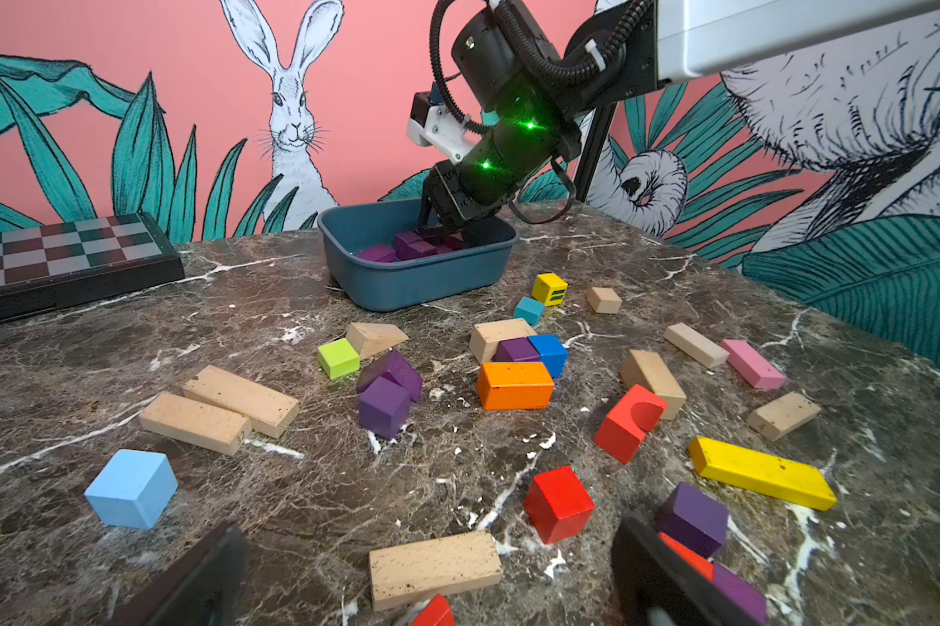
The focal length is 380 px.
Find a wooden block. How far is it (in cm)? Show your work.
Position in the image: (445, 566)
Edges: (372, 581), (498, 557)
Apparent size = sqrt((498 - 372)^2 + (581 - 557)^2) = 128 px
True size: about 7.3 cm
Depth = focal length * true size / apparent size = 380 * 7.3 / 128 = 21.7 cm
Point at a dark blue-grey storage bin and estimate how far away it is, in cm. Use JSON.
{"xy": [385, 287], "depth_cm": 40.9}
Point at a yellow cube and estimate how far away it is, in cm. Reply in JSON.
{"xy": [549, 289], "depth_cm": 46.1}
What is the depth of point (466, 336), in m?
0.410
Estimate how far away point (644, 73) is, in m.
0.267
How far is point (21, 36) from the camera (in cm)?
38.1
